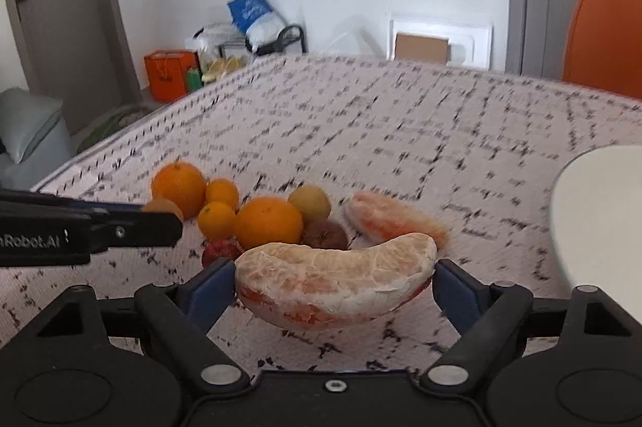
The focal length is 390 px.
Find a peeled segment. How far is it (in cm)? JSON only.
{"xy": [300, 288], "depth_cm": 11.5}
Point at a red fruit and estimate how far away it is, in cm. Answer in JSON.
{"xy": [228, 246], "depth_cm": 20.3}
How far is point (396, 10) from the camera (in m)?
1.623
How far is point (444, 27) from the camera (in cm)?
153.6
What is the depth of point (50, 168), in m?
1.260
